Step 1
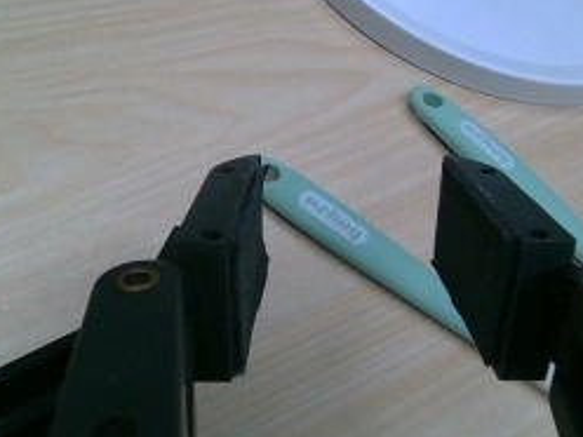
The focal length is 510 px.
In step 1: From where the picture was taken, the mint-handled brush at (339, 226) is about 155mm away.
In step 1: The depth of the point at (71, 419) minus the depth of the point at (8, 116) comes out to -109mm.
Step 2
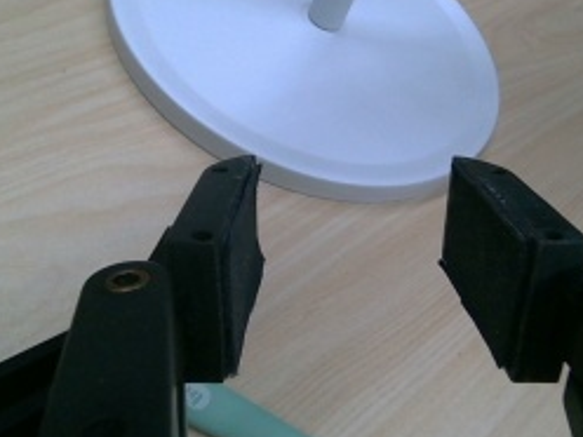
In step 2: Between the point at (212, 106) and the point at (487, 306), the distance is 149mm.
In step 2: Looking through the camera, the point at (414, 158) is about 230mm away.
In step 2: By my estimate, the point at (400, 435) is 175mm from the camera.
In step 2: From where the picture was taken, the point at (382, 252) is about 211mm away.
